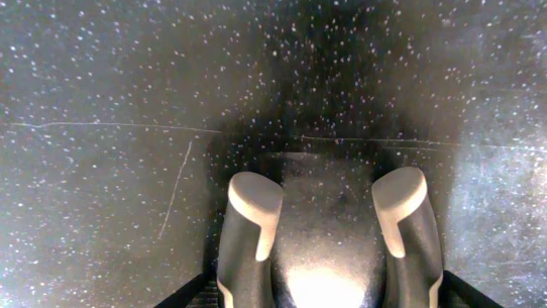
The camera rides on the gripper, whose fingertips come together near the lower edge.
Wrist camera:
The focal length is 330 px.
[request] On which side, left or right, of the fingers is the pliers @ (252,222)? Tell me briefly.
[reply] Left for the pliers @ (252,222).
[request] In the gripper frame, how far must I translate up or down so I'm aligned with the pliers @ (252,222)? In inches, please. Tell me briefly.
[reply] Estimate: 1.2 inches up.
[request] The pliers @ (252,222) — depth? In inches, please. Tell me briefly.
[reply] Roughly 3.0 inches.
